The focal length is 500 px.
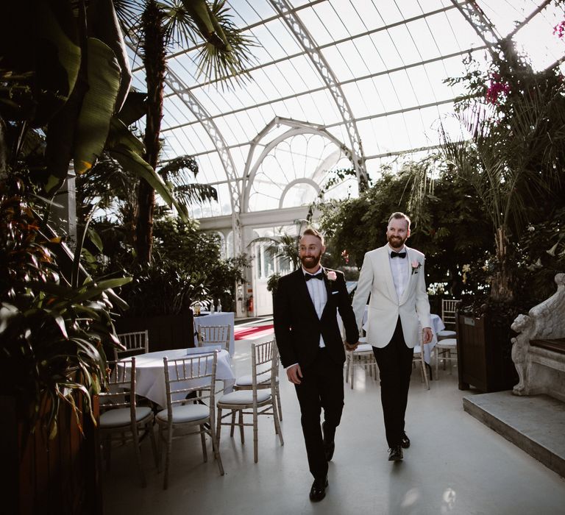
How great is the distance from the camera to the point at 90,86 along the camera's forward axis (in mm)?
3078

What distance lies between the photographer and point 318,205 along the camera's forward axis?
37.6 ft

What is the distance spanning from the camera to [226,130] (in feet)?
60.6

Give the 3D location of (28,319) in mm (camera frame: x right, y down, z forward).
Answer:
(-1123, 275, 2227)

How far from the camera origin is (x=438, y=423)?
182 inches

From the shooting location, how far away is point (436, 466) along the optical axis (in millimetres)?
3564

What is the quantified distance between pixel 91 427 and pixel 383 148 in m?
14.0

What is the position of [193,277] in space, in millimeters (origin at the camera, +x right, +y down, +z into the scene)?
(-1284, 291, 7234)

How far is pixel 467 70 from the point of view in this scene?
7.77m

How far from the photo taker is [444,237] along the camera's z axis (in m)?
8.83

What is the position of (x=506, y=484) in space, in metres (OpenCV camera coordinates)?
(1.43, 1.45, 3.23)

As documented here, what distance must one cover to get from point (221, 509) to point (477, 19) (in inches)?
478

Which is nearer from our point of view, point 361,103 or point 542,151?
point 542,151

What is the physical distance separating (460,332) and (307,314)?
3.44 m

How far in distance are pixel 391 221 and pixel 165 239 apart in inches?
525

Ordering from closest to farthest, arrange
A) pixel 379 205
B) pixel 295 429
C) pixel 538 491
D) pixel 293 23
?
pixel 538 491 → pixel 295 429 → pixel 379 205 → pixel 293 23

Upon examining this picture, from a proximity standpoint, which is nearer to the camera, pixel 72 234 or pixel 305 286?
pixel 305 286

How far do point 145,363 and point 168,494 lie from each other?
4.41 ft

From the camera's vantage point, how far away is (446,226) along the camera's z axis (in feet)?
28.5

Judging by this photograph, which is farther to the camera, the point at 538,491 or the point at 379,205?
the point at 379,205

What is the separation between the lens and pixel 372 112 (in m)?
15.3

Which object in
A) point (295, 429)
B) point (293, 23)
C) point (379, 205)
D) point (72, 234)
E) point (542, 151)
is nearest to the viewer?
point (295, 429)

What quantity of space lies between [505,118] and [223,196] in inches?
596
